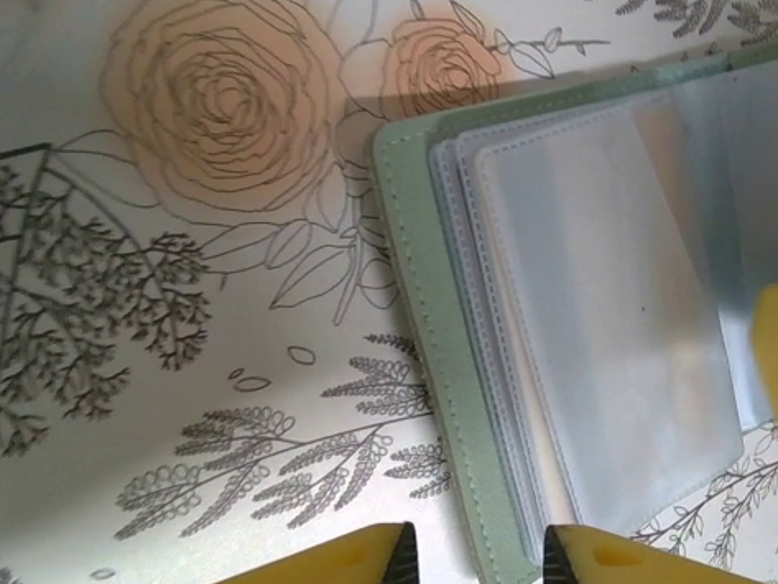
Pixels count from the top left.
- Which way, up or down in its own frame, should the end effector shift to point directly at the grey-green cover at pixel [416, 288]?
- Up.
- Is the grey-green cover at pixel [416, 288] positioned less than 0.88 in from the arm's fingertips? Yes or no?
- No.
